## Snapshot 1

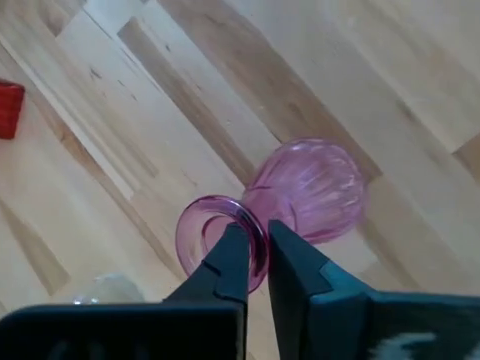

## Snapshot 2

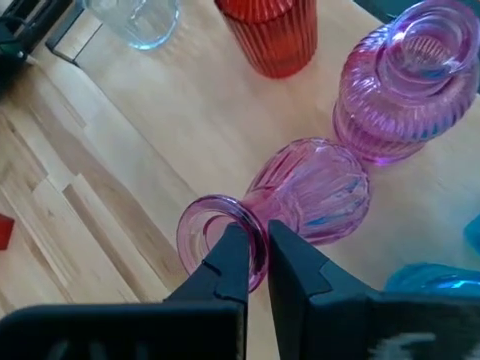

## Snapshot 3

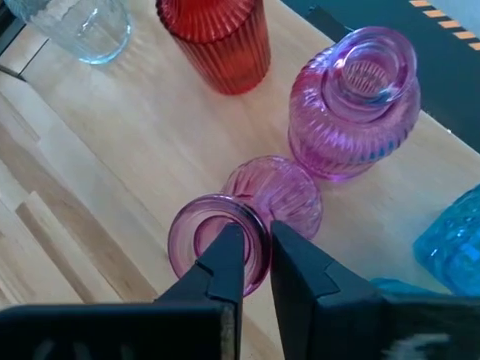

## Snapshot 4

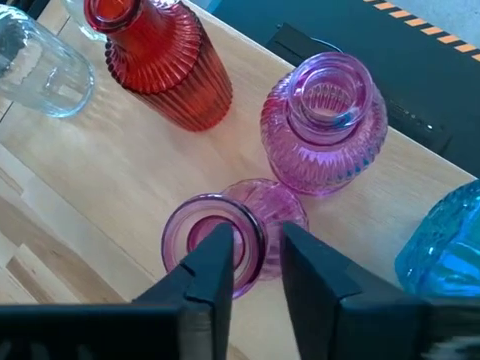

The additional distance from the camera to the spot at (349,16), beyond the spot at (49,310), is 102 cm.
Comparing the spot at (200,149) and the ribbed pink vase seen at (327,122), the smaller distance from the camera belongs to the ribbed pink vase seen at (327,122).
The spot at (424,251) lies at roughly 16 cm from the camera.
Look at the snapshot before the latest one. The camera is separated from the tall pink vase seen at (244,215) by 11 cm.
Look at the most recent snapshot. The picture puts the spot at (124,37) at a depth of 15 cm.
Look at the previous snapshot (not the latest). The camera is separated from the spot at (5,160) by 46 cm.
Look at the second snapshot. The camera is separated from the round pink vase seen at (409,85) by 14 cm.
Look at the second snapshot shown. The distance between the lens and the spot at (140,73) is 29 cm.
